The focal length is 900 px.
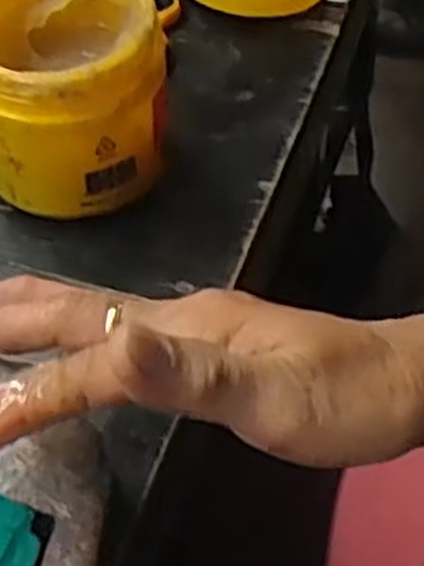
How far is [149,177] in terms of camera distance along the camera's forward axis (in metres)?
0.427

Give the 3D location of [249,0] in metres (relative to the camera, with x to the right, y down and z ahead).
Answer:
(0.020, -0.156, 0.520)

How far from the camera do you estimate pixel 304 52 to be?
51.8 centimetres

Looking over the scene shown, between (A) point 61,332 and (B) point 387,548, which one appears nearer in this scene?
(A) point 61,332

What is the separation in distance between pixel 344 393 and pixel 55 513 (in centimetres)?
12.7

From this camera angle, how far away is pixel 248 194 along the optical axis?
1.487 ft

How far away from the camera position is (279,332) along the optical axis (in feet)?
0.855

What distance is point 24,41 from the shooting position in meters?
0.434

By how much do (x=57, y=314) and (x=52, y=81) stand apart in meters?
0.127

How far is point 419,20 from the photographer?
5.665ft

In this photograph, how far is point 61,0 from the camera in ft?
1.422

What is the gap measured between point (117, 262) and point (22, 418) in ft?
0.549

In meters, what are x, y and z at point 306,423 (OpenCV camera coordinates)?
(0.026, 0.039, 0.249)

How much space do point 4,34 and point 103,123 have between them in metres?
0.079

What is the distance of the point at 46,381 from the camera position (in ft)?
0.861

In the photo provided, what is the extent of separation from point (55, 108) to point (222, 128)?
0.128 m

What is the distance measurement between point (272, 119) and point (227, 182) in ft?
0.170

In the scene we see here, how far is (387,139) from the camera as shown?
1.619 m

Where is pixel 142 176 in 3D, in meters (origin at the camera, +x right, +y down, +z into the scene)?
(-0.033, -0.049, 0.425)
